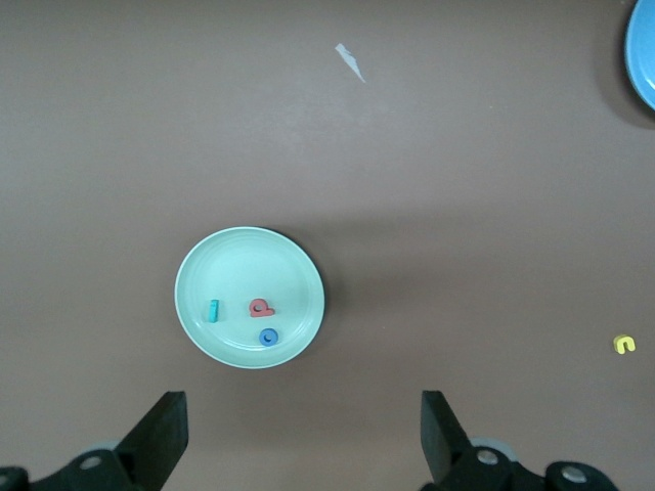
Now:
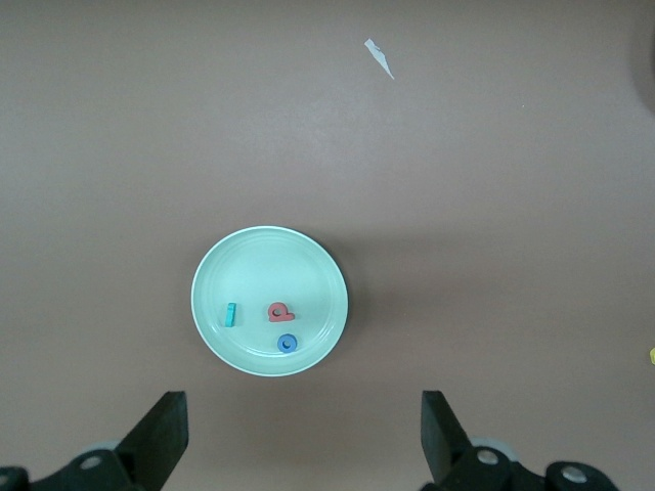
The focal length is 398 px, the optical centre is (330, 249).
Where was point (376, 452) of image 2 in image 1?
[355, 437]
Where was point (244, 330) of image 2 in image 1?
[226, 325]
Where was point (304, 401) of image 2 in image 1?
[286, 391]
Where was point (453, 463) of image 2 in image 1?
on the gripper
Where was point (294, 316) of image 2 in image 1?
[274, 311]
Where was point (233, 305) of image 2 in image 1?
[216, 301]
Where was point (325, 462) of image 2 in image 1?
[308, 448]
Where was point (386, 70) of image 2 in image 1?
[357, 73]
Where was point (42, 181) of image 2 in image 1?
[28, 186]
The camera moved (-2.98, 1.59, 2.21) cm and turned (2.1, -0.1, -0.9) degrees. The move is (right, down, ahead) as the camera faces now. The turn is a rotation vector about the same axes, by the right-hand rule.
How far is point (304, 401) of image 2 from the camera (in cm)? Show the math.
In image 1: (286, 391)
Lens distortion: small
Without the rotation = (286, 391) rotated by (-2.1, 0.1, 0.9) degrees = (284, 407)
Disparity in x = 284 - 304 = -20 px
Pixels from centre = 284 - 330 = -46 px
Depth = (focal length * move right - pixels from centre * move ahead) / disparity = (398 * (-2.98) - (-46) * 2.21) / (-20) = (-1186.04 - (-101.66)) / (-20) = -1084.38 / (-20) = 54.2 cm
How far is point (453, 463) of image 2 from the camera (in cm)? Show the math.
In image 1: it moves with the camera, so can't triangulate
Estimated depth: about 11.0 cm
